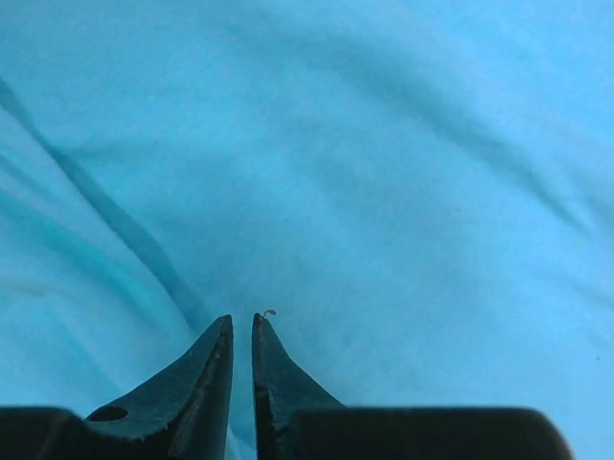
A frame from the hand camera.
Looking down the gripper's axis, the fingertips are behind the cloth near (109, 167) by 4 centimeters.
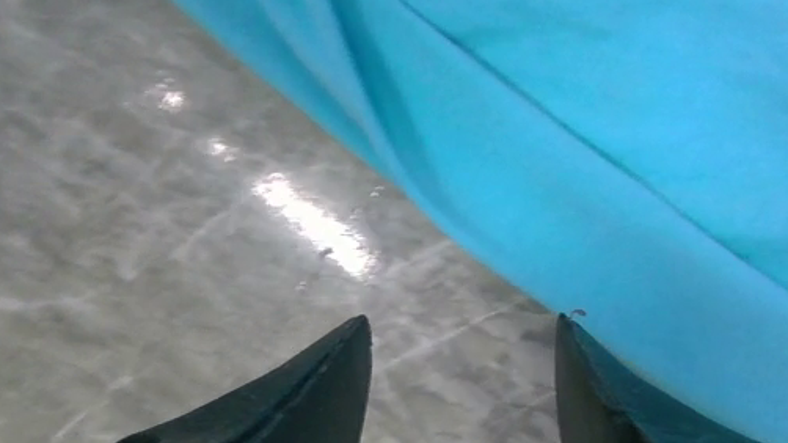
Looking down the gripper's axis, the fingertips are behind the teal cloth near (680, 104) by 8 centimeters.
